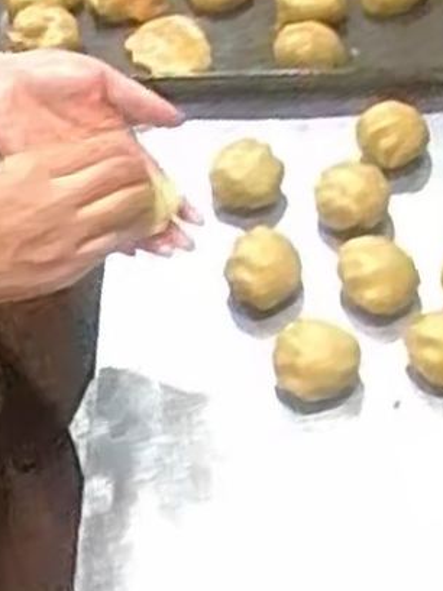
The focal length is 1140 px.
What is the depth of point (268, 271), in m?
0.798
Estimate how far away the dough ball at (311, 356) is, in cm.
76.0
